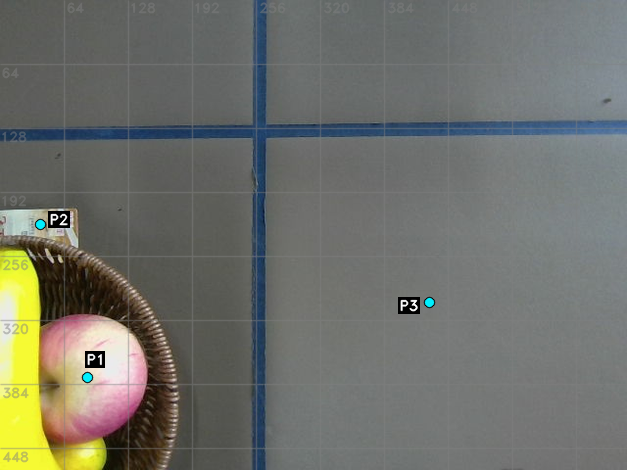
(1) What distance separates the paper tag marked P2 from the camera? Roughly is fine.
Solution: 35 centimetres
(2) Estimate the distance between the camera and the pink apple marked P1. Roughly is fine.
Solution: 27 centimetres
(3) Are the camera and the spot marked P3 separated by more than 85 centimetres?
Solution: nope
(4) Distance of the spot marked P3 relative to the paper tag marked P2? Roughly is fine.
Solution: 31 centimetres
